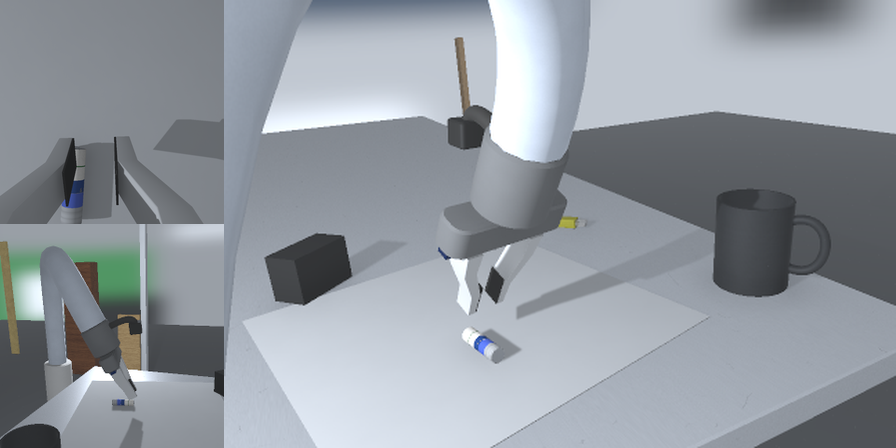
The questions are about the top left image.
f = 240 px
As far as I can tell, the battery at 77,196 is 16.0 centimetres from the camera.
Looking through the camera, the surface at 179,33 is about 18.1 centimetres away.
The estimated depth of the surface at 209,206 from the camera is 16.9 centimetres.
The estimated depth of the surface at 154,134 from the camera is 17.5 centimetres.
The distance from the camera to the surface at 21,130 comes out to 17.8 centimetres.
In camera coordinates, the surface at 8,151 has a depth of 17.7 centimetres.
